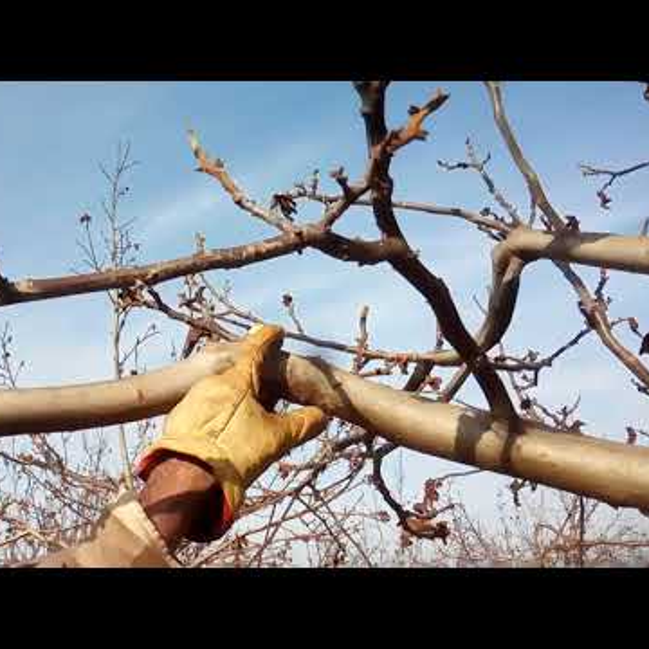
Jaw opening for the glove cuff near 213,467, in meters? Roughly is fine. 0.08 m
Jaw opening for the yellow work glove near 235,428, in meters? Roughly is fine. 0.10 m
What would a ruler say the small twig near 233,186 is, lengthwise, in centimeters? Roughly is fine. 13 cm
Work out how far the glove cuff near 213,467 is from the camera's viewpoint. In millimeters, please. 920 mm
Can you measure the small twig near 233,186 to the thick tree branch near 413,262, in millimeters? 198 mm
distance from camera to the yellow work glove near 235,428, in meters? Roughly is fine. 0.97 m
